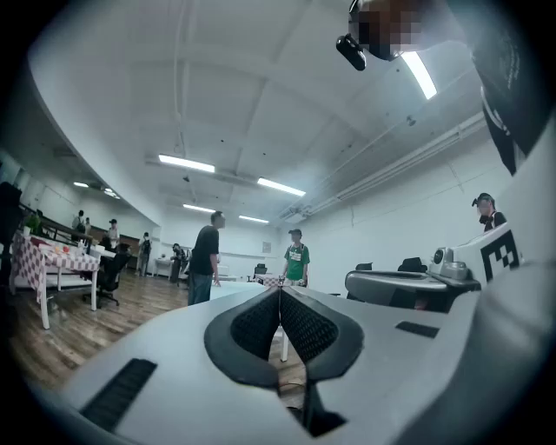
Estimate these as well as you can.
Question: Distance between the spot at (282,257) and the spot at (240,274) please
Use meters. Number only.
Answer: 2.21

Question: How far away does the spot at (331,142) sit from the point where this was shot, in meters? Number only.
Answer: 2.72

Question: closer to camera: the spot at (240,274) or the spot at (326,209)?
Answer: spot at (326,209)

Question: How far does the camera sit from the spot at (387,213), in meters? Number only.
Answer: 2.35

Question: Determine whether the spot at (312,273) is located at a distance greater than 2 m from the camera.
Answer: Yes.

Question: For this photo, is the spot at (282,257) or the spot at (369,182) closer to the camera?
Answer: spot at (369,182)

